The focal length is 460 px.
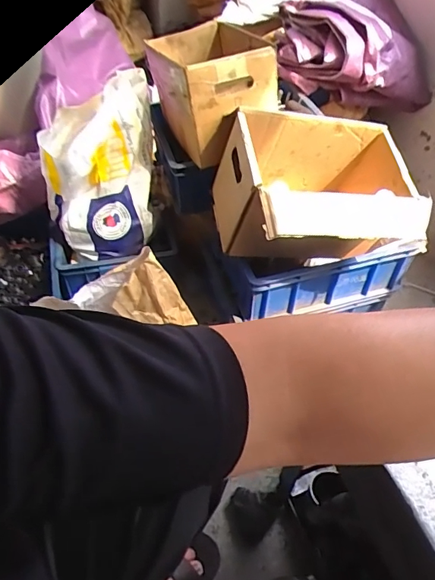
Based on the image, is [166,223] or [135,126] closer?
[135,126]

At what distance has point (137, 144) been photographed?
100.5 centimetres

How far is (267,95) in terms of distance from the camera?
951 millimetres

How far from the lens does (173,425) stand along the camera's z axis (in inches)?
9.36

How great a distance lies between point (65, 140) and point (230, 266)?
0.46 meters

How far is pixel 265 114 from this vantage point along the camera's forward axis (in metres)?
0.85

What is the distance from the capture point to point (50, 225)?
1138 millimetres

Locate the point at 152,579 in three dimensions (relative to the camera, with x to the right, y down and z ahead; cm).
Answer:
(-6.7, 29.8, 47.6)

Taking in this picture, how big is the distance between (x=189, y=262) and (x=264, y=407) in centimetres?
89.3

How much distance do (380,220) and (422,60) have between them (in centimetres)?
78.2

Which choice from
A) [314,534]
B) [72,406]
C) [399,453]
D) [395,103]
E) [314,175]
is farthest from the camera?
[395,103]

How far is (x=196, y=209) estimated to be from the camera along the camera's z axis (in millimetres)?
1072

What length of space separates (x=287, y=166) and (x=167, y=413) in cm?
81.7

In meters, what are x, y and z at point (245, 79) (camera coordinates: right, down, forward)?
(0.054, -0.405, 0.889)

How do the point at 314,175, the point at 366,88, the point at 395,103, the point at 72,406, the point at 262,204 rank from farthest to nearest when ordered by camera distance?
1. the point at 395,103
2. the point at 366,88
3. the point at 314,175
4. the point at 262,204
5. the point at 72,406

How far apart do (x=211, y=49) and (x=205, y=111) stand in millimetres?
289

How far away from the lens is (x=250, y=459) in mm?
264

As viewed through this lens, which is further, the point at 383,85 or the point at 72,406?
the point at 383,85

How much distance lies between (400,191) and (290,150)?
22.9cm

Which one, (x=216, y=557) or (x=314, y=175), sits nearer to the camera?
(x=216, y=557)

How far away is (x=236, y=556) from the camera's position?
32.70 inches

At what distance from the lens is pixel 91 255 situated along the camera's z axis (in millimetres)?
1107

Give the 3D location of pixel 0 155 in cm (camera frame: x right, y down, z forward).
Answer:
(-48.5, -29.9, 103.4)
